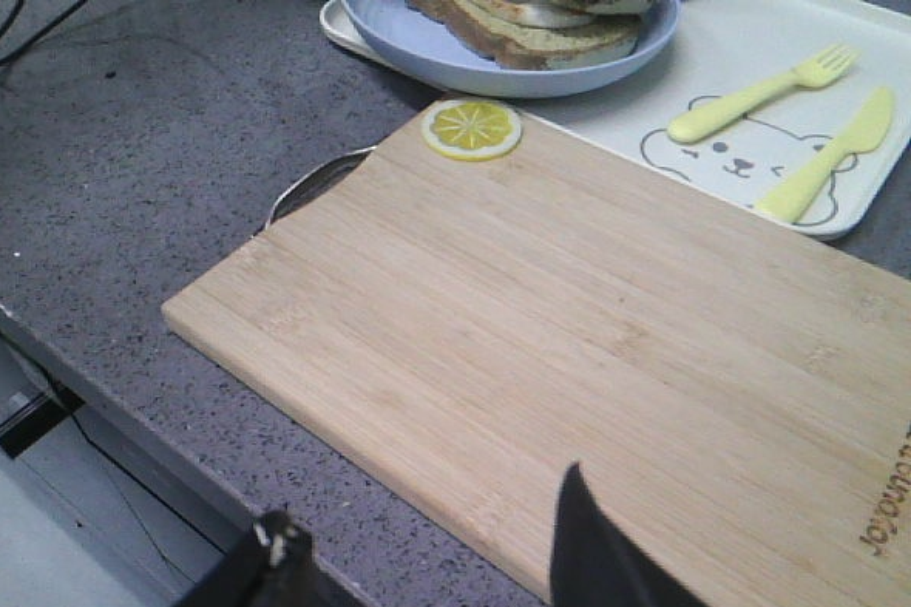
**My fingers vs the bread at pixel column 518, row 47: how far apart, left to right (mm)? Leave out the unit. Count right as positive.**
59

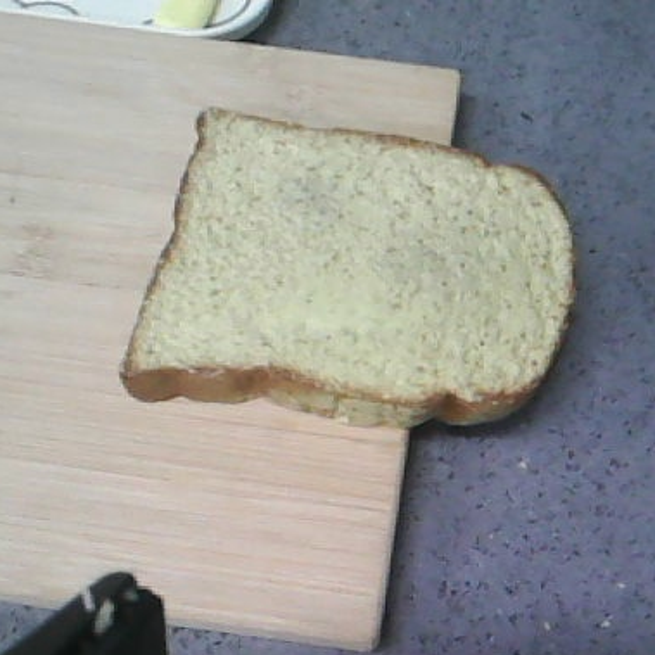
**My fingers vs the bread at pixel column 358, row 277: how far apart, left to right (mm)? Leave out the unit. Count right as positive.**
-20

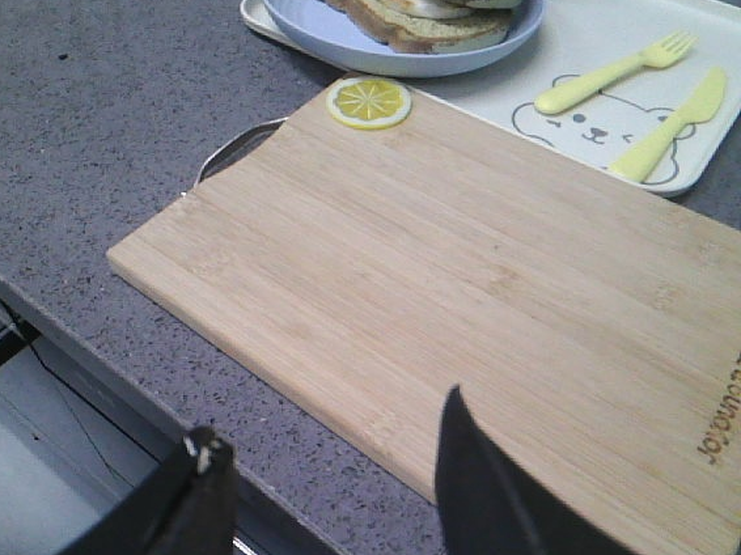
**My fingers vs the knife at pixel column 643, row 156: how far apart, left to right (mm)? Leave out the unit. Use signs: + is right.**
208

